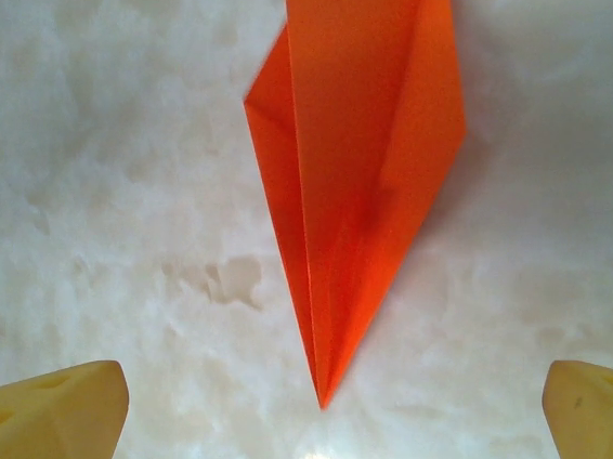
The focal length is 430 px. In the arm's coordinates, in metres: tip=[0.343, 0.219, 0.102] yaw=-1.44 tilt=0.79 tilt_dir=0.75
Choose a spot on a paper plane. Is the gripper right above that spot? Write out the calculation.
Paper plane: pixel (361, 153)
Going straight down, the gripper lands at: (450, 342)
Gap right in the image ≈ -0.026 m
Gap up in the image ≈ 0.077 m
Image right, in the arm's axes = (cos(yaw), sin(yaw)) = (cos(-1.44), sin(-1.44)) = (0.130, -0.991)
Image up, in the arm's axes = (-sin(yaw), cos(yaw)) = (0.991, 0.130)
Move = gap right × image right + gap up × image up = -0.026 × (0.130, -0.991) + 0.077 × (0.991, 0.130) = (0.073, 0.036) m
Goal = tip + move = (0.343, 0.219) + (0.073, 0.036) = (0.416, 0.255) m
Length of the move = √(0.073² + 0.036²) = 0.081 m
Lined up (within 0.02 m)? 0.081 ≥ 0.02, so no
